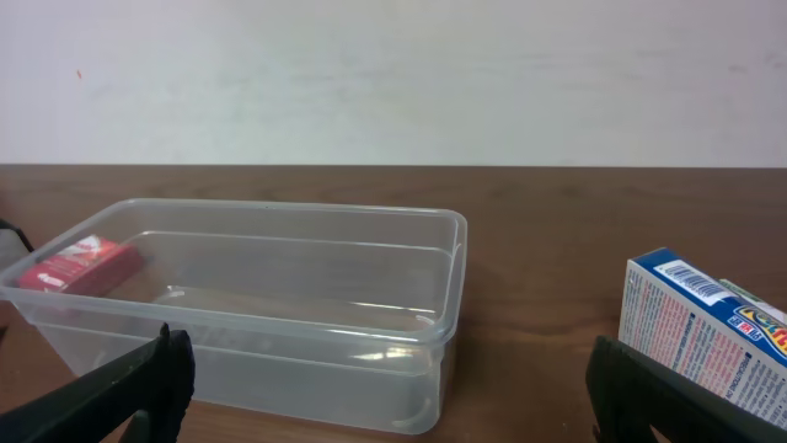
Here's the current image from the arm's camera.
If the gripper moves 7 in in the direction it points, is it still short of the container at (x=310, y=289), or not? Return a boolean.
true
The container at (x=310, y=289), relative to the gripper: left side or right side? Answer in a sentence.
The side of the gripper that the container at (x=310, y=289) is on is the left.
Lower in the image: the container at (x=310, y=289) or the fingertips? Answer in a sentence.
In the image, the fingertips appear lower than the container at (x=310, y=289).
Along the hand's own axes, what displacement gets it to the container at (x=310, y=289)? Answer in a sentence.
The hand-frame displacement from the fingertips to the container at (x=310, y=289) is 2.9 in left, 5.3 in down and 9.0 in forward.
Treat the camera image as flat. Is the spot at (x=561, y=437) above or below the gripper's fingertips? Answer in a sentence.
In the camera image, the spot at (x=561, y=437) is below the gripper's fingertips.
